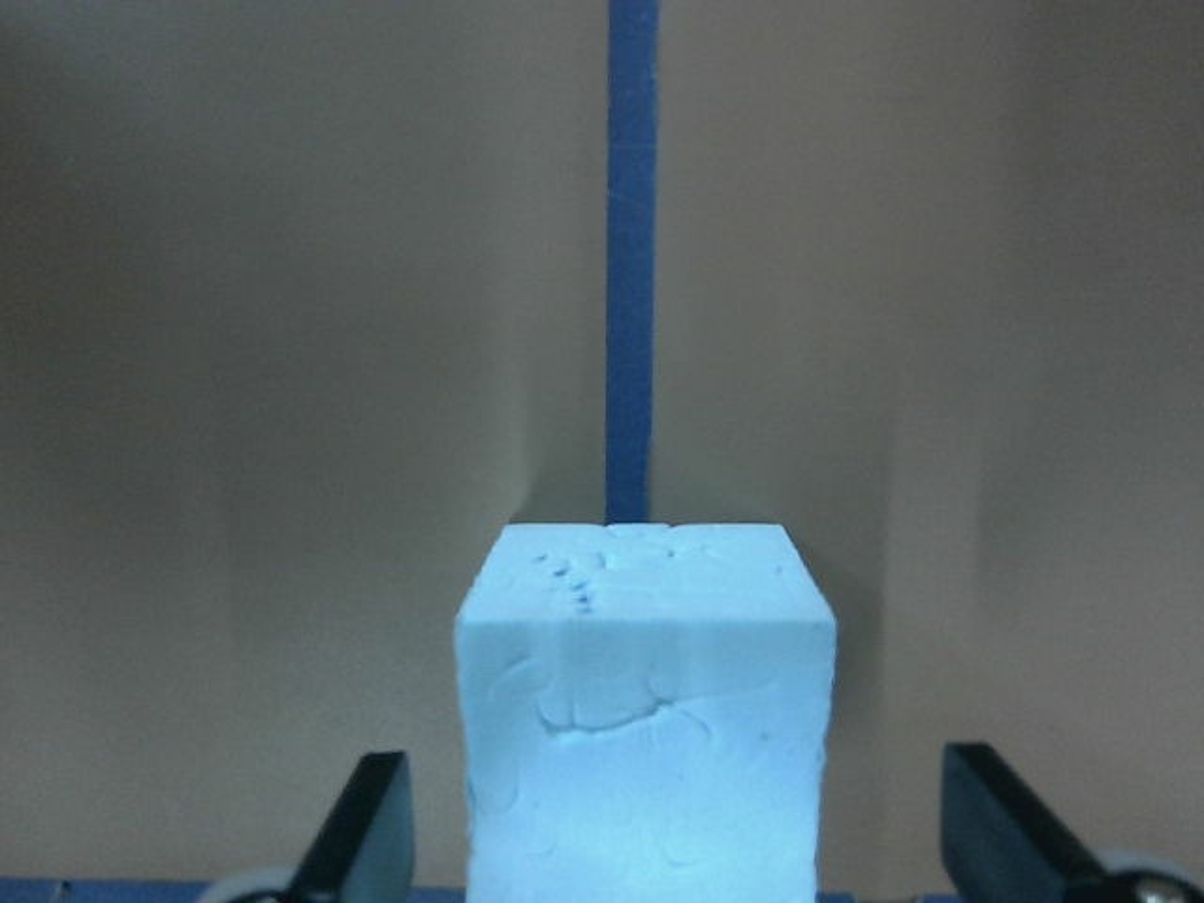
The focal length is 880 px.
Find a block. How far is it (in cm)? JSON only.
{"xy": [646, 666], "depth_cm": 13.7}
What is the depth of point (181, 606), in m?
0.200
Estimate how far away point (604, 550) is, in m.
0.173
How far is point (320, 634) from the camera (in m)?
0.201
